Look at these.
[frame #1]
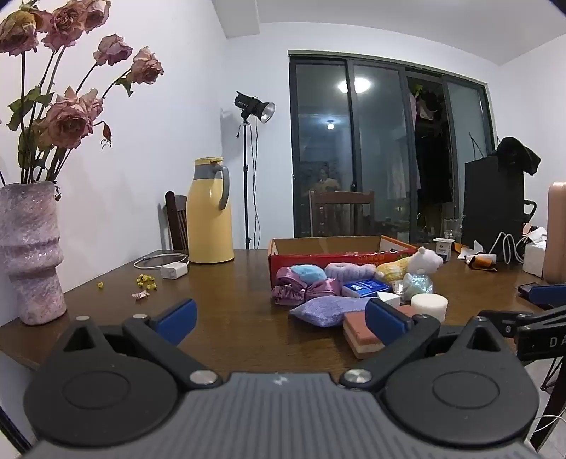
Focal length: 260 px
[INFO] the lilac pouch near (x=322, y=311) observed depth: 0.340 m
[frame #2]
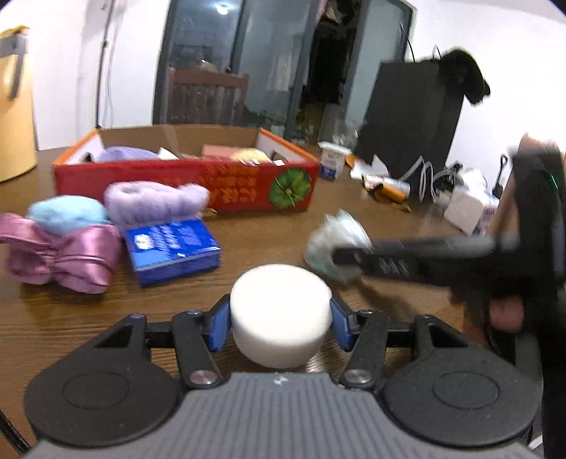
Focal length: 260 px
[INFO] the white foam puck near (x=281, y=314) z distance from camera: 0.126 m
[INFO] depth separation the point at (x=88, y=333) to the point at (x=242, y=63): 1.633 m
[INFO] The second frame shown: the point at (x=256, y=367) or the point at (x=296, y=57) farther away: The point at (x=296, y=57)
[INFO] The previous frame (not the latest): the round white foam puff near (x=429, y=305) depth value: 0.331 m
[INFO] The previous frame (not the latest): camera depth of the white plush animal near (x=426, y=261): 0.425 m
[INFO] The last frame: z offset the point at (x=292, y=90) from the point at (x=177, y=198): 1.800 m
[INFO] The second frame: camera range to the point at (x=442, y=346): 0.076 m
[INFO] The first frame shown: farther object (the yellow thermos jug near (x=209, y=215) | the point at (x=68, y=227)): The yellow thermos jug near (x=209, y=215)
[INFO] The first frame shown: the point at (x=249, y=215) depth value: 2.202 m
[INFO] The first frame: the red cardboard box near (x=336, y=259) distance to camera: 0.528 m
